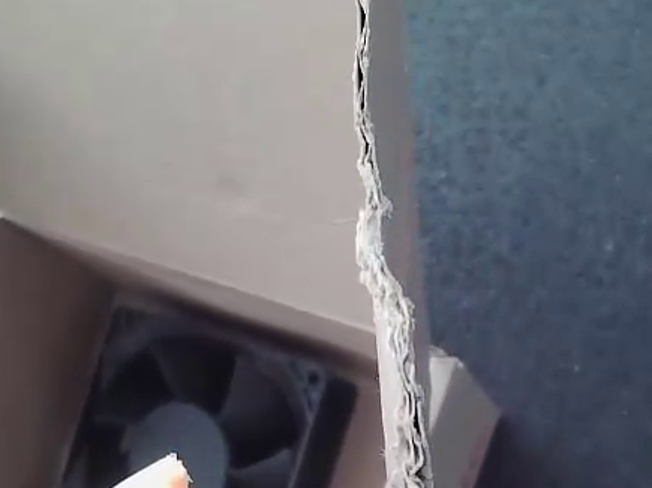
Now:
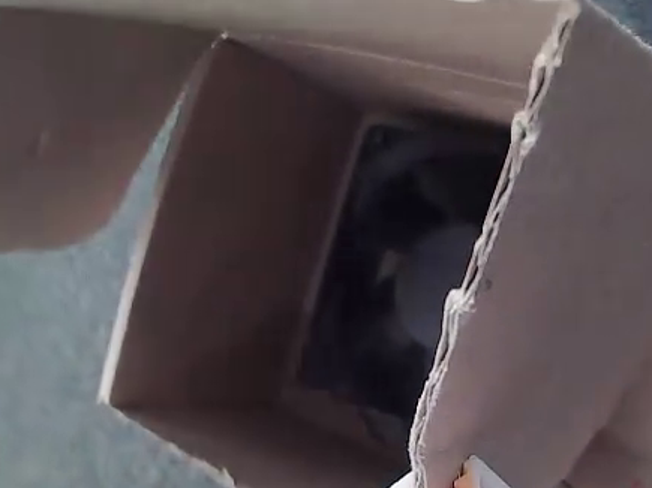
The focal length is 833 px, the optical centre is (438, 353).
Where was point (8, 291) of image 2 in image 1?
out of view
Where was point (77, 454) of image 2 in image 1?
out of view
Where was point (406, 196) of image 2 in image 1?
[142, 374]
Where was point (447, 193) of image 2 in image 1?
[175, 374]
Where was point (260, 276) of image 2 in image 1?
[21, 434]
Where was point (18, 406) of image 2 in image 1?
out of view
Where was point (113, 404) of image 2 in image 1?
out of view
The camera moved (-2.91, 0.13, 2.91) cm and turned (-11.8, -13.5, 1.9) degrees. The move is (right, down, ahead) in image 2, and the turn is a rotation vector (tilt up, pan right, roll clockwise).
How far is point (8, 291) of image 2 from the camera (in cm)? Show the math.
Match in image 1: out of view, so can't triangulate
Estimated depth: about 41.0 cm
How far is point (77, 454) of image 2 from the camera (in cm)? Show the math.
Match in image 1: out of view, so can't triangulate
Estimated depth: about 37.7 cm
